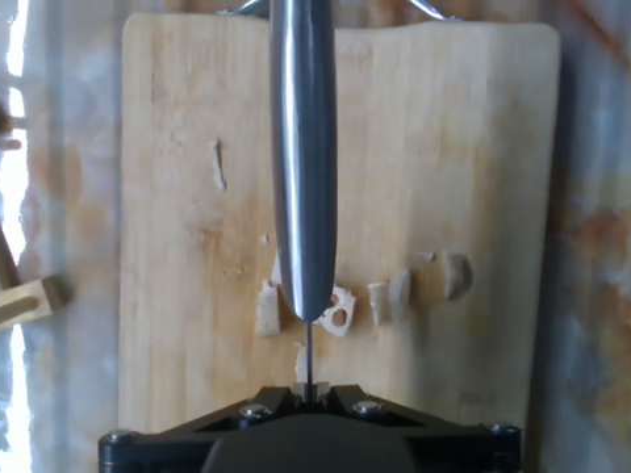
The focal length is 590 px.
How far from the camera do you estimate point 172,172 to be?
13.01 inches

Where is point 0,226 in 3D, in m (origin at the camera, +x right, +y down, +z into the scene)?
(-0.189, -0.006, 0.360)

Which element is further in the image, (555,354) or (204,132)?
(555,354)

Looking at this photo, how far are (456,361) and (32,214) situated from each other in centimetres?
26.3

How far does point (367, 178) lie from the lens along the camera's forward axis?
32.3 cm

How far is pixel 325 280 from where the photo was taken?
0.514 ft

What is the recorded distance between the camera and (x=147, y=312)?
34.3cm

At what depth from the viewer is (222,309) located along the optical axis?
339 millimetres

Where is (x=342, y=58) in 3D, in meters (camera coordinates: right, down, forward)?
(0.014, -0.095, 0.317)

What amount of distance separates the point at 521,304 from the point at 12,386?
309mm

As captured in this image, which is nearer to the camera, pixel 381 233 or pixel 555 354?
pixel 381 233

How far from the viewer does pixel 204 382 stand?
0.347m

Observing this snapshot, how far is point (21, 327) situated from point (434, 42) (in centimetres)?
29.5

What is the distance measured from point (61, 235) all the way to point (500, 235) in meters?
0.255

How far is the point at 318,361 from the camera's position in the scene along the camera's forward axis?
1.114 feet

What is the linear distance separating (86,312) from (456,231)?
225 mm

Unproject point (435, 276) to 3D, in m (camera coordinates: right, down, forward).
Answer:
(0.066, 0.022, 0.327)

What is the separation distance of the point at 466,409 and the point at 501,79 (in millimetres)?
183

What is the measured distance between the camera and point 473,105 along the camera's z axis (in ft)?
1.028

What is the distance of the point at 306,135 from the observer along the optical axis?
143 mm
